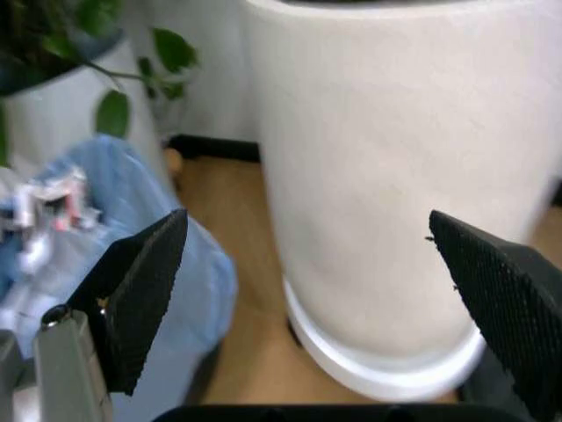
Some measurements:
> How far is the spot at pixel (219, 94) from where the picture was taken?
97.0 cm.
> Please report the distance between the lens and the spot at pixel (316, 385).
56.3 cm.
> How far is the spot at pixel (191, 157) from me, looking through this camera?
112.3 cm.
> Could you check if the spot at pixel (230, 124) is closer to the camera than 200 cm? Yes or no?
Yes.
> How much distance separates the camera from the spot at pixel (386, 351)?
43.0 cm.
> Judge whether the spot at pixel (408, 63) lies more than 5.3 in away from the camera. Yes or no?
Yes.
